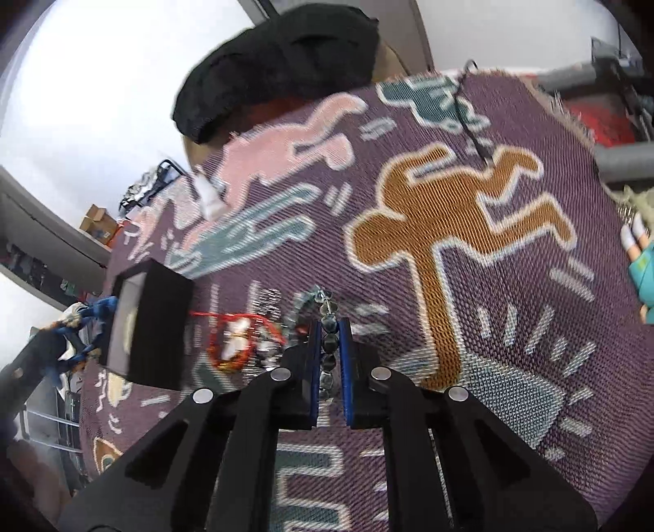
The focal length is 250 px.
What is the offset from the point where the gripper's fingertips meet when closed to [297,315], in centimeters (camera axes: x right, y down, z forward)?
(-2.3, 0.1, 4.6)

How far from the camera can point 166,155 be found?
4.783ft

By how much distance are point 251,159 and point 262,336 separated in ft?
0.757

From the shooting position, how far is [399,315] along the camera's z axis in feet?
0.488

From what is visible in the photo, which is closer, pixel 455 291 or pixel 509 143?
pixel 455 291

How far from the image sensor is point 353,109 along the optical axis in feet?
0.845

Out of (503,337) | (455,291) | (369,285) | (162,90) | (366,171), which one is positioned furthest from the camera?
(162,90)

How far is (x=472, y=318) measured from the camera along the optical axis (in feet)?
0.421

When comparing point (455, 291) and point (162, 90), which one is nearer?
point (455, 291)

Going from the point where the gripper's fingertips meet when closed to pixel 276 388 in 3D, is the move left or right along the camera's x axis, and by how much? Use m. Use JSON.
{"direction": "left", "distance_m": 0.018}

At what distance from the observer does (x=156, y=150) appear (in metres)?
1.397

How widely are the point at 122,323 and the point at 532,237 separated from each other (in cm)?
40.6

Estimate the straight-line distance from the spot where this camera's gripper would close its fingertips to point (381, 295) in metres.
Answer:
0.048

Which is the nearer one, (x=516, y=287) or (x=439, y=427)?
(x=439, y=427)

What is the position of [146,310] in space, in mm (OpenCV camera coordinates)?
(-161, 43, 177)

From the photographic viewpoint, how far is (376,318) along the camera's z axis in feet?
0.503

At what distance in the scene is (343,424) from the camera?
12.9 centimetres

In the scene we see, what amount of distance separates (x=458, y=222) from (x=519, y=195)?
0.060m

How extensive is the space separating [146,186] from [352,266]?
1884 mm

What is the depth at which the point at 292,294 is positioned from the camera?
0.611ft

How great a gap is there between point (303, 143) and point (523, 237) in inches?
9.82

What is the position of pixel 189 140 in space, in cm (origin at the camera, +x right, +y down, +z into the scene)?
(-30.2, -26.6, 44.1)

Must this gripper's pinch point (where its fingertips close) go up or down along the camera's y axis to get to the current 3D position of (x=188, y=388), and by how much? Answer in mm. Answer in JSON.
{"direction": "down", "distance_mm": 79}

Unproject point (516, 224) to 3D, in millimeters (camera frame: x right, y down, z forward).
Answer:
(132, -27, 139)

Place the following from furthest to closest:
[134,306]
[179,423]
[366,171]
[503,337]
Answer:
[134,306] > [366,171] > [503,337] > [179,423]

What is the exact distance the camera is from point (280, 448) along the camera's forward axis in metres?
0.133

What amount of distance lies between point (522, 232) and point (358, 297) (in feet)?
0.411
